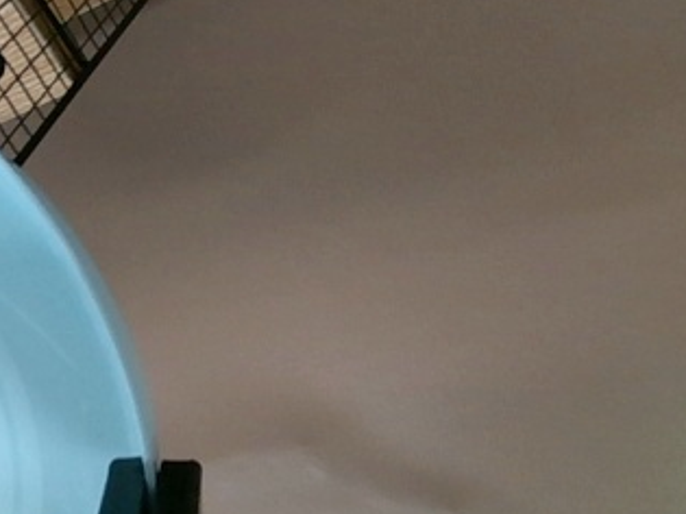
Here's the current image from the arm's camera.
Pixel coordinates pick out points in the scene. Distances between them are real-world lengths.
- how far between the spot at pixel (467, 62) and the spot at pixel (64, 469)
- About 39.0 cm.
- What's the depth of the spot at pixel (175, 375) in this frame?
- About 71.4 cm.
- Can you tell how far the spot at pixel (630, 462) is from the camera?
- About 69.7 cm.
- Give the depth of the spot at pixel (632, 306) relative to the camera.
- About 59.6 cm.
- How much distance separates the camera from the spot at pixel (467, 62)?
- About 49.6 cm.
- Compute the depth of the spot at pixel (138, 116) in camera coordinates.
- About 54.9 cm.
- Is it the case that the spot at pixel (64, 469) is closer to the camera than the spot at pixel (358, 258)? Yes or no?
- Yes.
